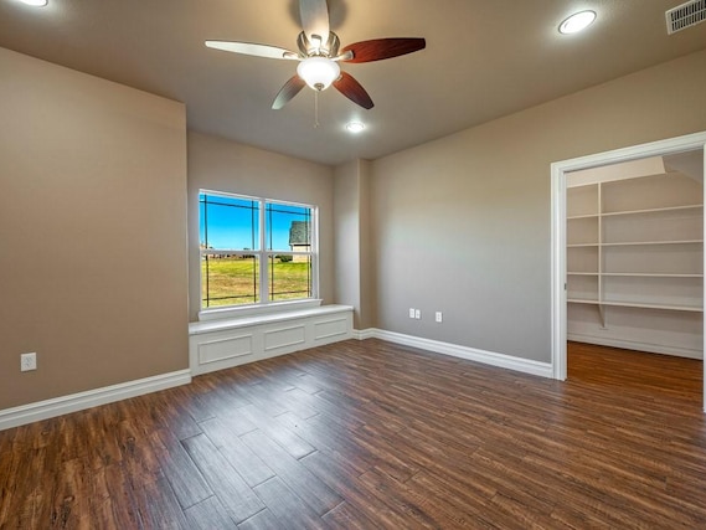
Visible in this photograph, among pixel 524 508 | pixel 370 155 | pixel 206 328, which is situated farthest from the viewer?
pixel 370 155

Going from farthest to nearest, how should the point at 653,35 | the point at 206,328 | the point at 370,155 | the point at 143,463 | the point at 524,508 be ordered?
1. the point at 370,155
2. the point at 206,328
3. the point at 653,35
4. the point at 143,463
5. the point at 524,508

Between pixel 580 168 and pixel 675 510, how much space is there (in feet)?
8.57

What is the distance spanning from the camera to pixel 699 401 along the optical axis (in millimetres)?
2637

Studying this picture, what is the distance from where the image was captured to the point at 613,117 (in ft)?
9.25

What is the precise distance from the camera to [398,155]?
4.52 m

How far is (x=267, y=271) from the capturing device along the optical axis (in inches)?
176

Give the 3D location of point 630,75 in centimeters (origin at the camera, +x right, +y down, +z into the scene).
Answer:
(234, -160, 272)

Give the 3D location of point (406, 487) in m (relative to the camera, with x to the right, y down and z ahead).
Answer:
(0.28, 1.17, 1.68)

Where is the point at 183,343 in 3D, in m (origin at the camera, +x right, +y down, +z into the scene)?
(-1.69, 0.78, 3.10)

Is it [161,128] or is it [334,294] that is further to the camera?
[334,294]

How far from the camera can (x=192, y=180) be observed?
12.1 feet

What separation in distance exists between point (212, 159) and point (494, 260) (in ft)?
11.6

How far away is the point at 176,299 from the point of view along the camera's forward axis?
10.0ft

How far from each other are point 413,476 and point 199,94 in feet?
11.3

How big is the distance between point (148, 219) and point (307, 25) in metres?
2.18

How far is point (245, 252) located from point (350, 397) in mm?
2432

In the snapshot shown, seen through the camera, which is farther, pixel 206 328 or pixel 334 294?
pixel 334 294

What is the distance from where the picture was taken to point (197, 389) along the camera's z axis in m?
2.97

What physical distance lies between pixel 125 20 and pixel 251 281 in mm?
2964

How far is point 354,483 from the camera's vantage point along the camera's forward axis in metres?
1.71

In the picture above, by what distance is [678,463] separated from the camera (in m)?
1.87

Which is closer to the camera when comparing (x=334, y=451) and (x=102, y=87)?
(x=334, y=451)
